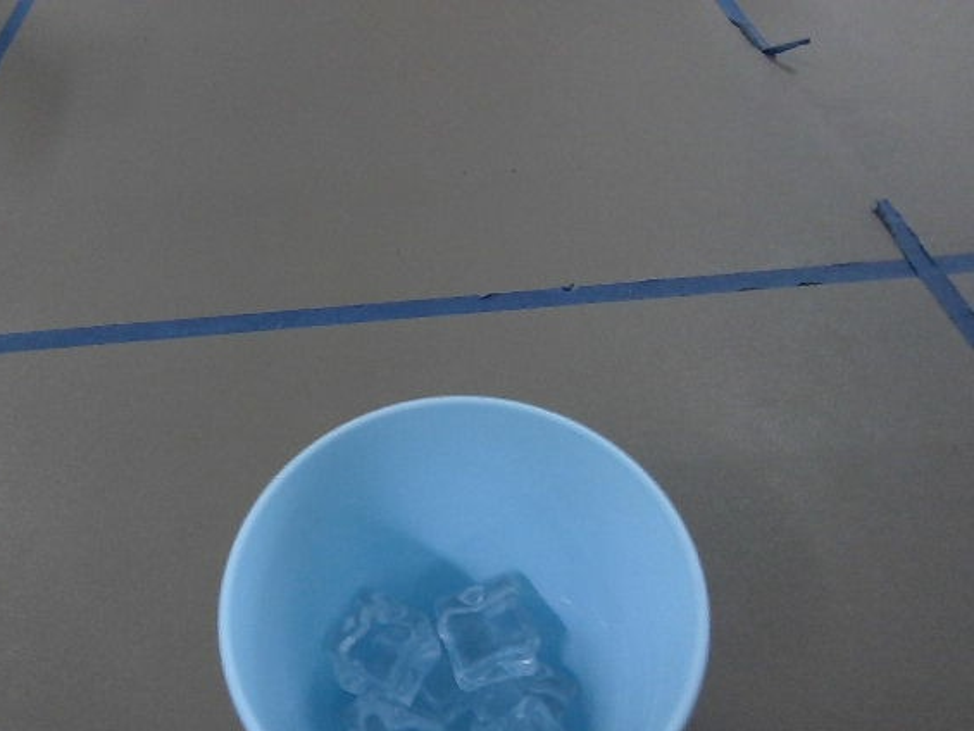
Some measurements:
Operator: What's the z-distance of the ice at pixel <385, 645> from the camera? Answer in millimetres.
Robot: 175 millimetres
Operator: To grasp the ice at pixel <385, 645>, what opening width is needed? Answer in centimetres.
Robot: 2.2 centimetres
